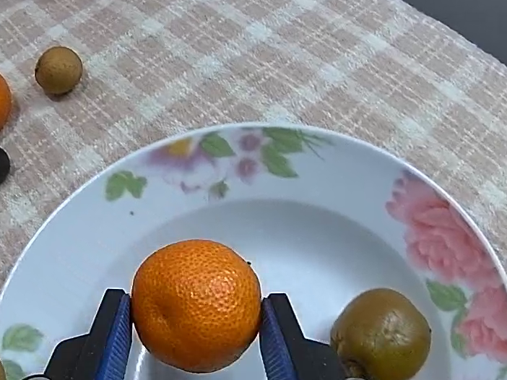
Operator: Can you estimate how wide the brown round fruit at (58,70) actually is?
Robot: 2.6 cm
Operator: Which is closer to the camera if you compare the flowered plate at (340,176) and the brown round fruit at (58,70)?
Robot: the flowered plate
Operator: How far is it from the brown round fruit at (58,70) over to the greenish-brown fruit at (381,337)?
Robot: 18.8 cm
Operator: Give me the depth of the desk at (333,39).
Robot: 22.2 cm
